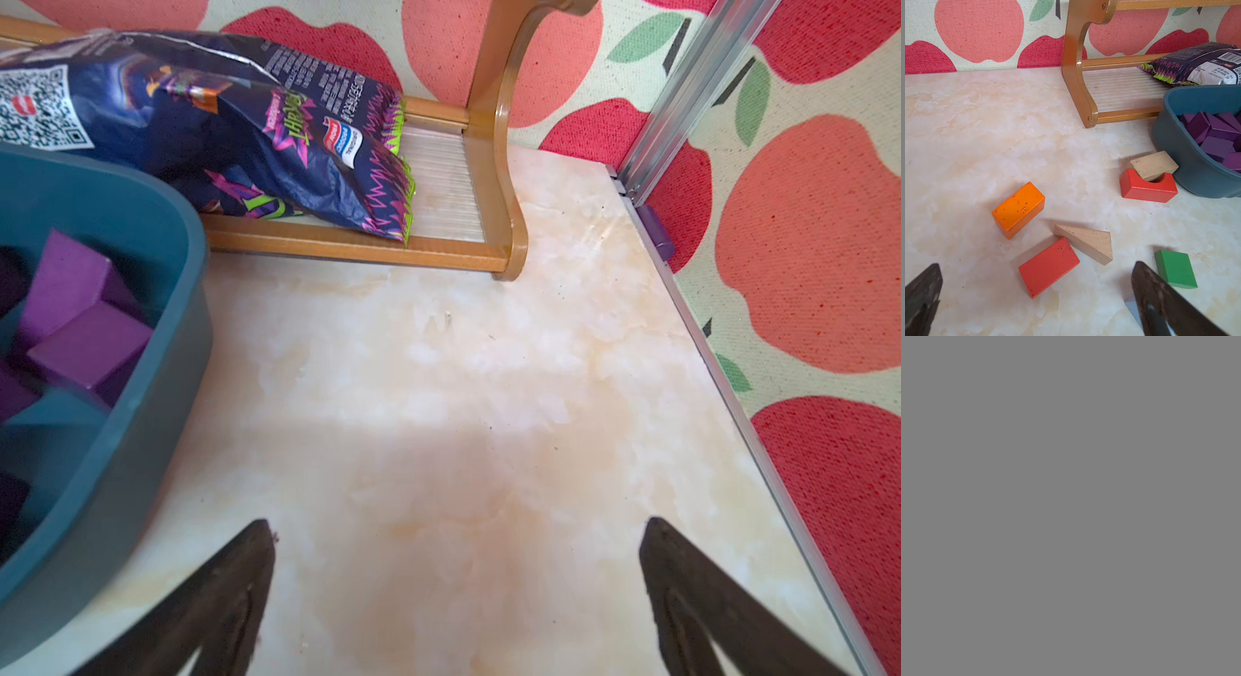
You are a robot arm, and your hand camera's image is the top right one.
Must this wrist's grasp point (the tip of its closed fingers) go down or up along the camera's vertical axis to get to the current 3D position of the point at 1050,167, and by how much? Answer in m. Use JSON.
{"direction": "up", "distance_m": 0.050}

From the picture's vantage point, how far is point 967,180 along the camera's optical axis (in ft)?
0.807

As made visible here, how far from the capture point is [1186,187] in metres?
0.288

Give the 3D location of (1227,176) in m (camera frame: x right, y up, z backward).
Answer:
(0.161, -0.008, -0.242)

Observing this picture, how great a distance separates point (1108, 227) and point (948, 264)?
0.194 meters

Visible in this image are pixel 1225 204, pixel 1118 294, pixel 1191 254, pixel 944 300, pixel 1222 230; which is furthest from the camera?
pixel 1225 204

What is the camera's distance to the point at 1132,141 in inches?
13.64

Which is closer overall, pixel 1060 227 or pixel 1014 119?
pixel 1060 227

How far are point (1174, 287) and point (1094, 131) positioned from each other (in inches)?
8.87

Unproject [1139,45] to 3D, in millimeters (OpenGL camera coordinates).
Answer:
(152, 272, -481)

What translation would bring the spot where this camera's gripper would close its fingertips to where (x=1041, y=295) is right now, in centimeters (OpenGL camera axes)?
(-1.4, -7.5, -10.0)

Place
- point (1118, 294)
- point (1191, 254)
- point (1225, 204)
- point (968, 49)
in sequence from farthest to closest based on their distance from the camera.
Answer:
point (968, 49), point (1225, 204), point (1191, 254), point (1118, 294)

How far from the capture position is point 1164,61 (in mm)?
438

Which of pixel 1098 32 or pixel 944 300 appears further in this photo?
pixel 1098 32

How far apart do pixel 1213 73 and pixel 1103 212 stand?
0.990ft

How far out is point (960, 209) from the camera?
0.729 ft

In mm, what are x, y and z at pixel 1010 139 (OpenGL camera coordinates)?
(-105, 46, -302)

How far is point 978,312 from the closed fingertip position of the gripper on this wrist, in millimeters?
138

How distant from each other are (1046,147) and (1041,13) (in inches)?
11.72

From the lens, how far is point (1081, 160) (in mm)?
303

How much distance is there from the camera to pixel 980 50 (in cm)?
40.4

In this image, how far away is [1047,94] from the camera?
0.386 metres

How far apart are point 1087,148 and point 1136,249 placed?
15.1 centimetres

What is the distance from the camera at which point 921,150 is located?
0.257 meters

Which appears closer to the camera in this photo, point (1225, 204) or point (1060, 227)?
point (1060, 227)

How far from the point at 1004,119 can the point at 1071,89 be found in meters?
0.150

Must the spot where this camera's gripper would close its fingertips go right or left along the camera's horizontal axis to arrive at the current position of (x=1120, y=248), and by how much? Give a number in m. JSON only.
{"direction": "right", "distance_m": 0.072}
